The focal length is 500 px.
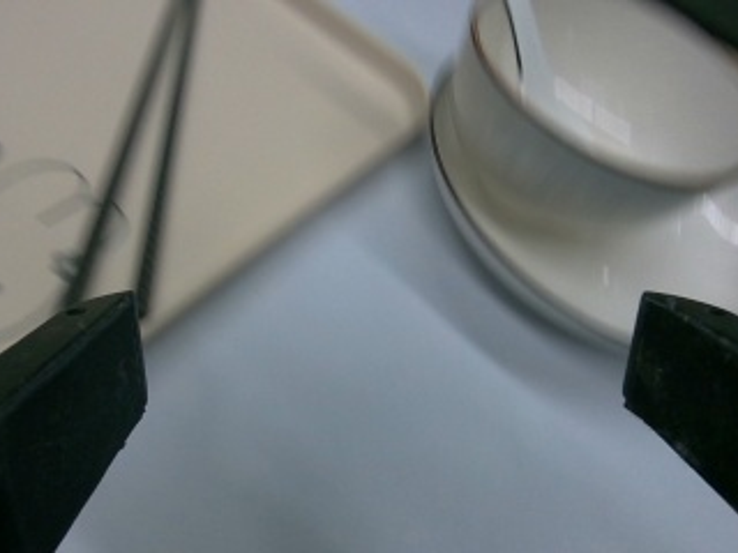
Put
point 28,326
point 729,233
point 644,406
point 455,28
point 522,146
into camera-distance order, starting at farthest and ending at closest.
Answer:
point 455,28 → point 729,233 → point 522,146 → point 28,326 → point 644,406

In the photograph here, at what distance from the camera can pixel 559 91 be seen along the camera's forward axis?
0.233 m

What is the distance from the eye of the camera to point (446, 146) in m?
0.228

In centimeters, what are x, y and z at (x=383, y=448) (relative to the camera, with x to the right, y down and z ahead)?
(0.5, 6.0, 17.6)

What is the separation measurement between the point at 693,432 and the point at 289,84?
240 mm

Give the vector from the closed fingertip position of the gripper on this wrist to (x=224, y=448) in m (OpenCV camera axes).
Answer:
(-0.049, 0.049, 0.048)

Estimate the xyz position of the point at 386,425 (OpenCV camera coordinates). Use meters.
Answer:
(0.006, 0.053, 0.181)

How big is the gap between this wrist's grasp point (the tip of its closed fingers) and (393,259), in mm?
111

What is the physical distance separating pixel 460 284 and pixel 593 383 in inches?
2.75

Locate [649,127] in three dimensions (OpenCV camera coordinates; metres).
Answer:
(0.128, -0.068, 0.235)

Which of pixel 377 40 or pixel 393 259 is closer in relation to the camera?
pixel 393 259

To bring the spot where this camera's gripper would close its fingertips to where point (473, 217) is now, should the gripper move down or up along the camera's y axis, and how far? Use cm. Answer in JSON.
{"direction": "up", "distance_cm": 3.1}

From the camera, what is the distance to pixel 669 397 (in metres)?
0.085

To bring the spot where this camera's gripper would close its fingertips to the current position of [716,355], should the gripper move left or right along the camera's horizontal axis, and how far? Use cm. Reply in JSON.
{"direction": "right", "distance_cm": 4.8}

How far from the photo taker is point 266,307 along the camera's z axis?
19.2 cm

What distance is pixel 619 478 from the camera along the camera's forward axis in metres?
0.197

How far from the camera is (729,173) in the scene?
0.209m

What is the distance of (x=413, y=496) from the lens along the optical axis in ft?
0.559

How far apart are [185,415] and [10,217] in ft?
0.335

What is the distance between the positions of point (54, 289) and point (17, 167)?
0.060 meters

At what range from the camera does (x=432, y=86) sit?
0.301m

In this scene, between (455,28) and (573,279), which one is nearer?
(573,279)

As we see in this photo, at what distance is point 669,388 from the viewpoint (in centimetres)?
8.5

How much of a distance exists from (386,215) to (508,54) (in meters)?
0.086

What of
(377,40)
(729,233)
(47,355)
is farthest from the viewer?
(377,40)

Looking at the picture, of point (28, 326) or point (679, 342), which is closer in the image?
point (679, 342)

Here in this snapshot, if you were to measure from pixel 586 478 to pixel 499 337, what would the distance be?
6.1 centimetres
